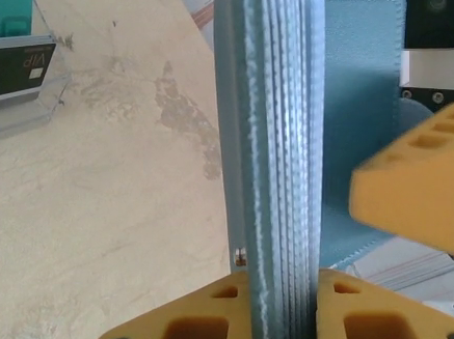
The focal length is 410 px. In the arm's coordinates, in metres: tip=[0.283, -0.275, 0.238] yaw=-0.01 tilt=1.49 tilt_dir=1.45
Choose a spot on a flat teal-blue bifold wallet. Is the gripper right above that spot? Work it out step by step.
Flat teal-blue bifold wallet: at (275, 154)
Spot straight below the gripper: below the image
Error right in the image: about -0.036 m
Error up in the image: about -0.007 m, ignoring height (the point only appears above the landing spot because of the viewpoint)
Image right, in the arm's axes = (cos(yaw), sin(yaw)) = (cos(-0.01), sin(-0.01)) = (1.000, -0.010)
Image up, in the arm's axes = (-sin(yaw), cos(yaw)) = (0.010, 1.000)
Move = error right * image right + error up * image up = -0.036 * (1.000, -0.010) + (-0.007) * (0.010, 1.000) = (-0.036, -0.007) m
Target = tip + move = (0.283, -0.275) + (-0.036, -0.007) = (0.247, -0.282) m
Length of the move = sqrt((-0.036)^2 + (-0.007)^2) = 0.037 m
Lined up (within 0.02 m)? 0.037 >= 0.02, so no
